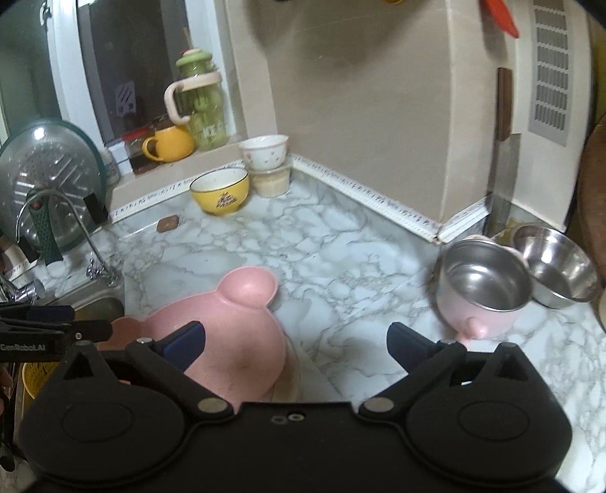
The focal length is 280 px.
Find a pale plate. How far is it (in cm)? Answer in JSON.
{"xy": [292, 376], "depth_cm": 26.0}
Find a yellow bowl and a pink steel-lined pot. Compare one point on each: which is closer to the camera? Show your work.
Yellow bowl: at (221, 192), depth ~ 53.0 cm
Pink steel-lined pot: at (485, 288), depth ~ 31.2 cm
Compare the depths: 31.2 < 53.0
Answer: pink steel-lined pot
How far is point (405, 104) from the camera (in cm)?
31.2
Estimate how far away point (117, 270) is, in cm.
49.7
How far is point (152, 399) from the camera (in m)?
0.053
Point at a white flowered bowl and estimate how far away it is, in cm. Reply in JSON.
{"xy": [264, 152], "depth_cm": 55.6}
